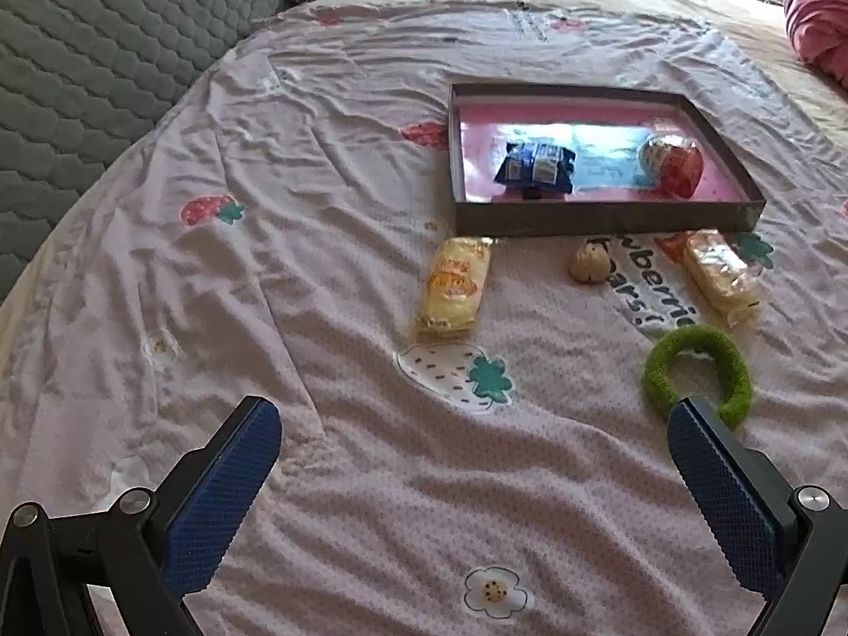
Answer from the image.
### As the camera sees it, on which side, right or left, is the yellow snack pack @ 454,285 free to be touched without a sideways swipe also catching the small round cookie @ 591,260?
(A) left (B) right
A

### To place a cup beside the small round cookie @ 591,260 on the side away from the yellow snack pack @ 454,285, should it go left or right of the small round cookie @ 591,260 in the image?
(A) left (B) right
B

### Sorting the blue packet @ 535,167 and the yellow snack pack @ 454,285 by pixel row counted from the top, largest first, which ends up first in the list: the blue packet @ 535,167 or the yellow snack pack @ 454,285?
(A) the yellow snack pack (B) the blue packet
A

